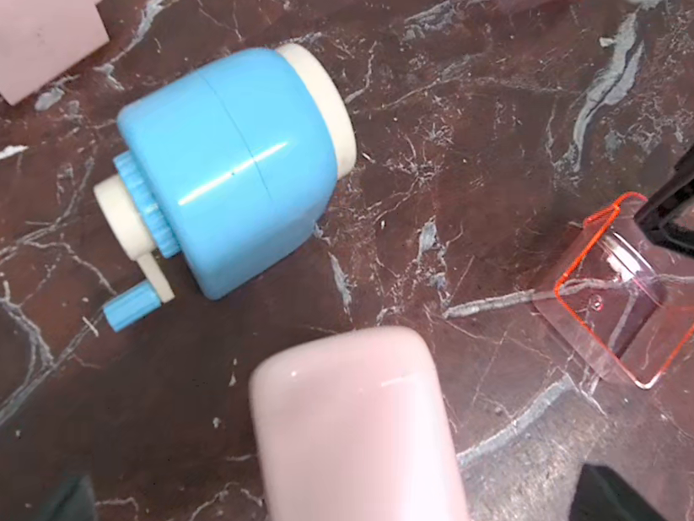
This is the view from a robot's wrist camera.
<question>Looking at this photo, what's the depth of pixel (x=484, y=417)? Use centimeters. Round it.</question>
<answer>Somewhere near 29 cm.</answer>
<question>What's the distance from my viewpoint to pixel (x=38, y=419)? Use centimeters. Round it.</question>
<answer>Close to 26 cm.</answer>
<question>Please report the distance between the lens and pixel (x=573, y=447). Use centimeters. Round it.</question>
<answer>The depth is 29 cm.</answer>
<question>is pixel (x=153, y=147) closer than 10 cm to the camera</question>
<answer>no</answer>
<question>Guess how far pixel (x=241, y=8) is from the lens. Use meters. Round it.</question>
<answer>It's 0.29 m away.</answer>
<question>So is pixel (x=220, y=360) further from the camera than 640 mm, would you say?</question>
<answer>no</answer>
